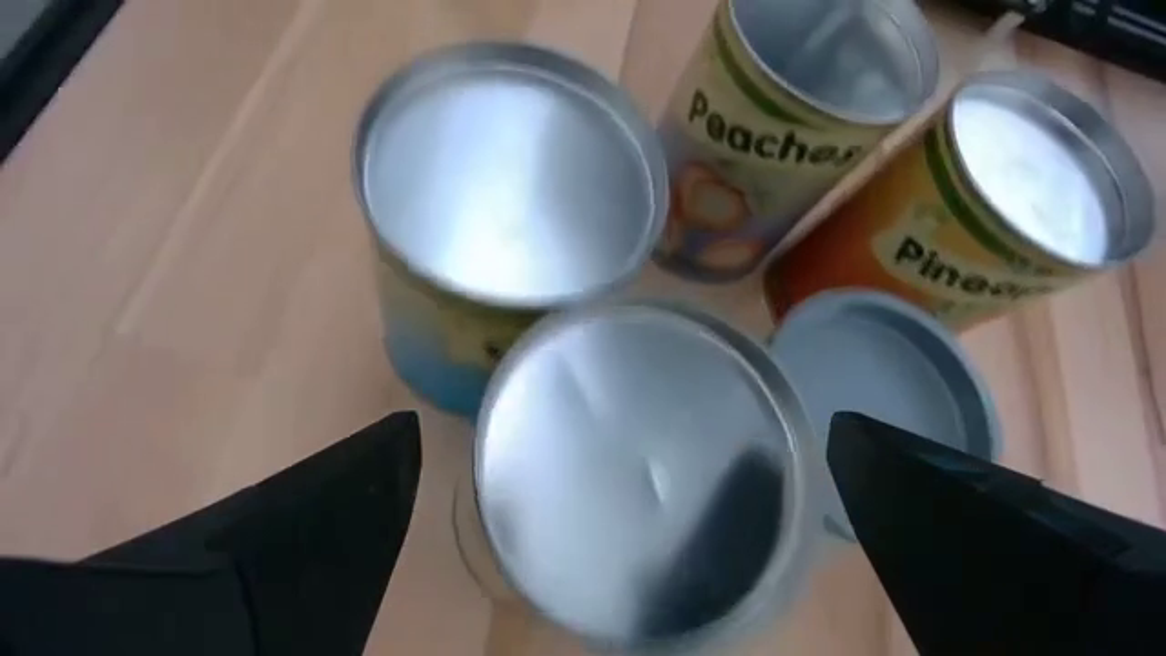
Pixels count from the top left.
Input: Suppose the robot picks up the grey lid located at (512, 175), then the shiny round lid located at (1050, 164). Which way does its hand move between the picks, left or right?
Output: right
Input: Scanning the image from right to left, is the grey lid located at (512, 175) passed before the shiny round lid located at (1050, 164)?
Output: no
